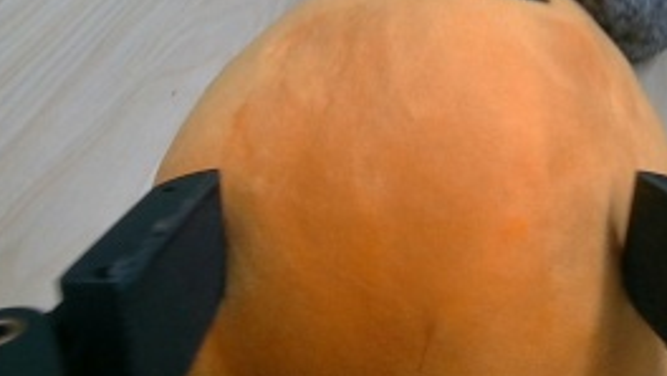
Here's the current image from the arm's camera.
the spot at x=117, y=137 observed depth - 22.3 centimeters
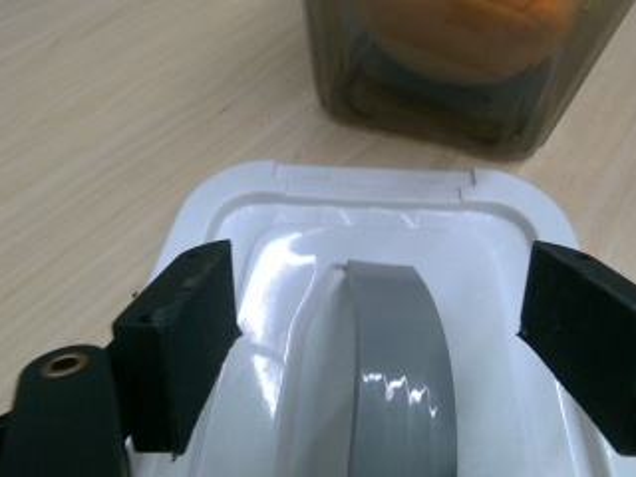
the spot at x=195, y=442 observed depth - 14.0 centimeters
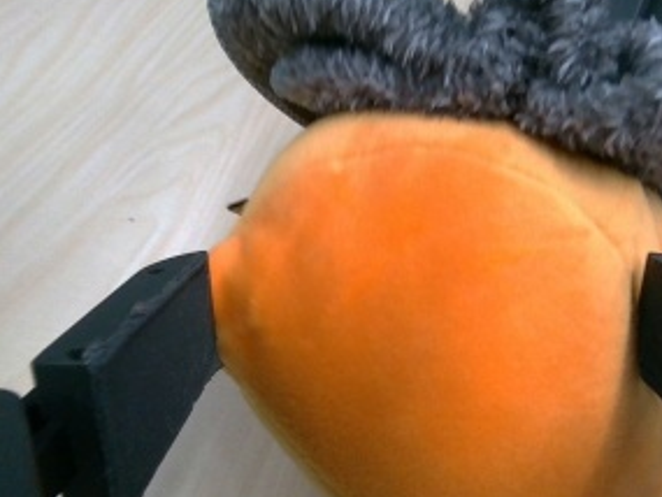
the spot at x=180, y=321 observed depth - 8.2 centimeters
